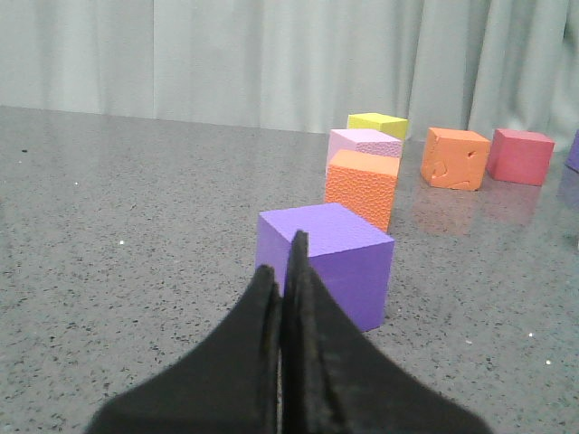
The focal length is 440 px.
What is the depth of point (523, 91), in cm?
75.9
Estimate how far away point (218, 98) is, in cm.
75.6
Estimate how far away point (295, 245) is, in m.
0.116
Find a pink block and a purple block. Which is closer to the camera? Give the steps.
Pink block: pixel (519, 157), depth ≈ 57.7 cm
Purple block: pixel (350, 255), depth ≈ 24.0 cm
Compare the depths: 24.0 < 57.7
Closer: purple block
